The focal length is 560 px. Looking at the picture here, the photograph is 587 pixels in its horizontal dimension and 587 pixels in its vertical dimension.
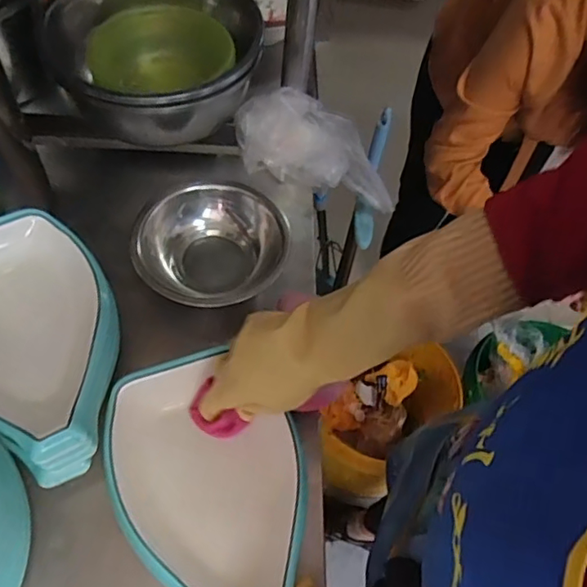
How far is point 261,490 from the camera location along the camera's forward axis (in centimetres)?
51.0

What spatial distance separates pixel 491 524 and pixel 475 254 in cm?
20.7

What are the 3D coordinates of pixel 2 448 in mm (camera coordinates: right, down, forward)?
(-243, 129, 468)

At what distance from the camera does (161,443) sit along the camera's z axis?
52.7cm

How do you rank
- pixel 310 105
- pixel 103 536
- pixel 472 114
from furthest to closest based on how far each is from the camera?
pixel 472 114 → pixel 310 105 → pixel 103 536

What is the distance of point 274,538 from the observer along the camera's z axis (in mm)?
487

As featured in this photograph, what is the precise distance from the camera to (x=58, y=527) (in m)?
0.512

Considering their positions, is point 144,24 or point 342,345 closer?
point 342,345

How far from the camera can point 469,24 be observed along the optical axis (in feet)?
3.406

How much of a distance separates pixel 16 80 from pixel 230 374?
21.05 inches

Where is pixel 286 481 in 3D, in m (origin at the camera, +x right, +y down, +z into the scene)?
(-0.006, 0.171, 0.508)

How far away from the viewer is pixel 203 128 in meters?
0.710

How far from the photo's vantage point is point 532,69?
2.751 ft

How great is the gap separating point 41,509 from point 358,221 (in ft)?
1.996

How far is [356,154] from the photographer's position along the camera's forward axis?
772 mm

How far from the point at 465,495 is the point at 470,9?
0.977 metres

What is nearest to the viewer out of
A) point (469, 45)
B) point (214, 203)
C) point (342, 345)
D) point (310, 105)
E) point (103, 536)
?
point (342, 345)

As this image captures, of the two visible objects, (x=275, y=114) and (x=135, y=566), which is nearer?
(x=135, y=566)

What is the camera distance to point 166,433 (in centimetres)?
53.1

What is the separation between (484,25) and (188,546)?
99.7 cm

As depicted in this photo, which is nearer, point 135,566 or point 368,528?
point 135,566

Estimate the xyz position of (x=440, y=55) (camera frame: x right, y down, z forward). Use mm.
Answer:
(292, -474, 1117)

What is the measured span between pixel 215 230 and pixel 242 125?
0.152m
